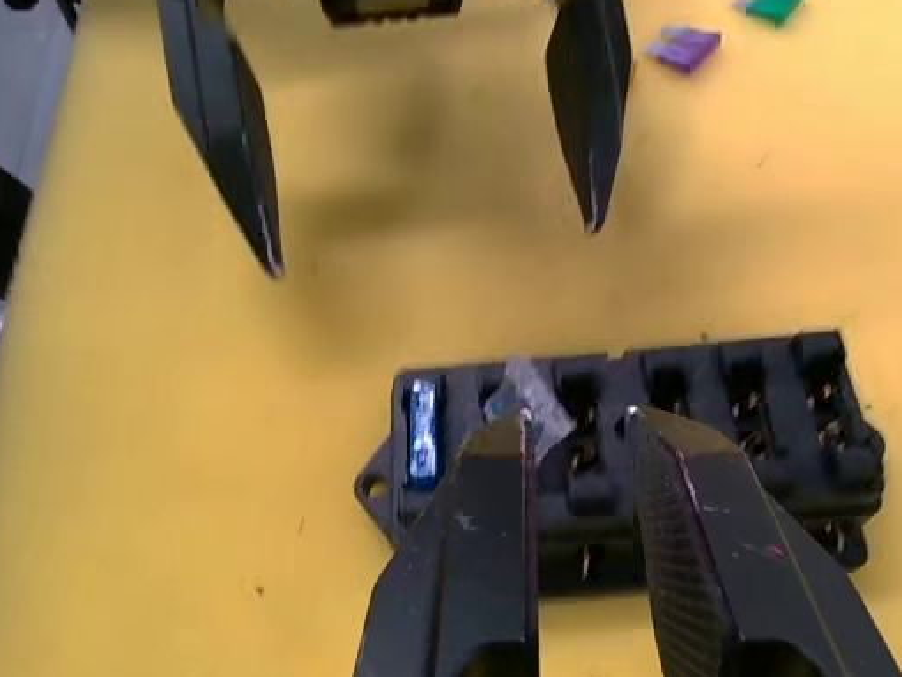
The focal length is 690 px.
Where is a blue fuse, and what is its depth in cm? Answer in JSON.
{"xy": [423, 455], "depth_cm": 14.1}
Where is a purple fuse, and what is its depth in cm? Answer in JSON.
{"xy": [683, 48], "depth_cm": 22.0}
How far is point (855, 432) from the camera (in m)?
0.137
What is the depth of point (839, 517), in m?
0.135
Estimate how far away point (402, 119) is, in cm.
20.8
